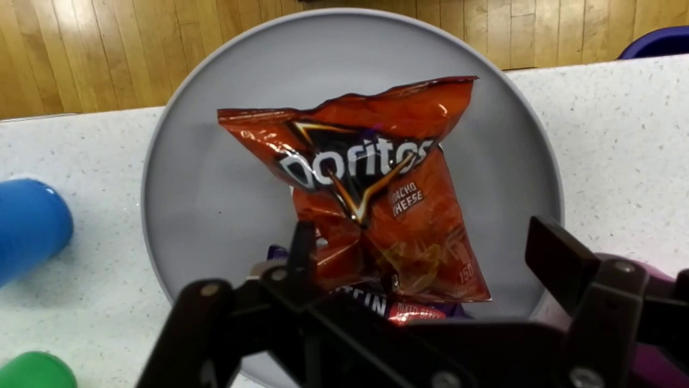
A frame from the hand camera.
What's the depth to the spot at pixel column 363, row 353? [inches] Roughly 3.1 inches.
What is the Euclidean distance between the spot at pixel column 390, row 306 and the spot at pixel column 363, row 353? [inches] ~6.7 inches
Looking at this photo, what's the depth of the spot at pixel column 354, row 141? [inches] 7.1 inches.
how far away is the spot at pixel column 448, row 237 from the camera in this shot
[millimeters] I'd say 205 millimeters.
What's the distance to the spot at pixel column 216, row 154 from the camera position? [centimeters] The spot at pixel column 216, row 154 sits about 25.6 centimeters away.
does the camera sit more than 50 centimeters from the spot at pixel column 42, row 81 Yes.
